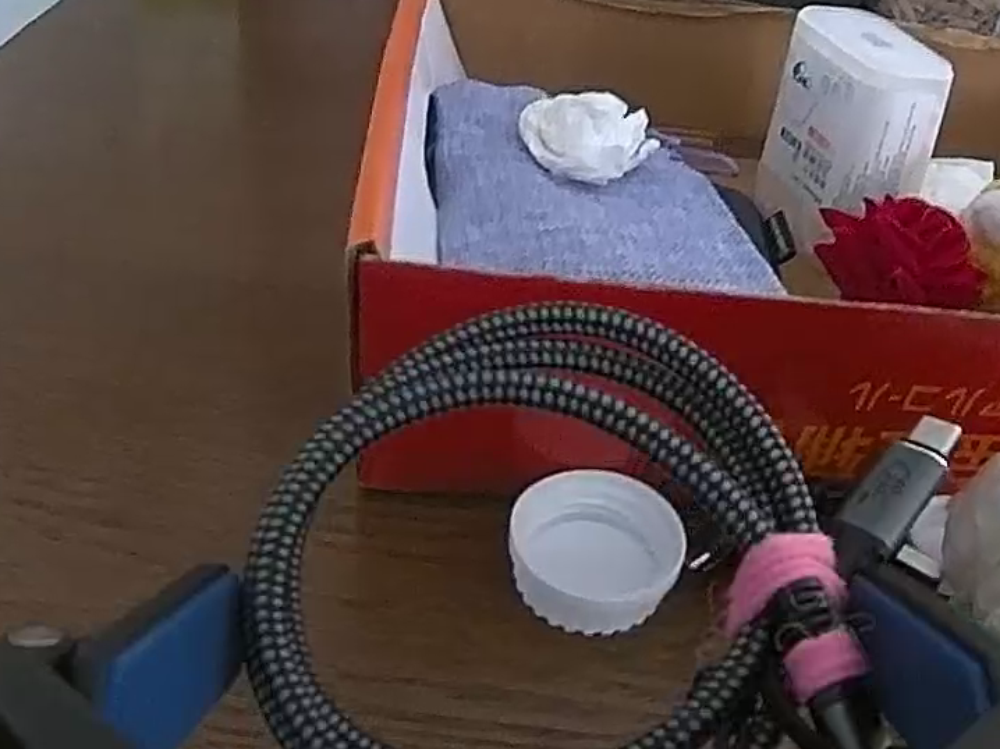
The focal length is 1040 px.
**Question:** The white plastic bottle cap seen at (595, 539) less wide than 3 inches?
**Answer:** yes

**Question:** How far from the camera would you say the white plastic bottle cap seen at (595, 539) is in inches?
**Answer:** 9.4 inches

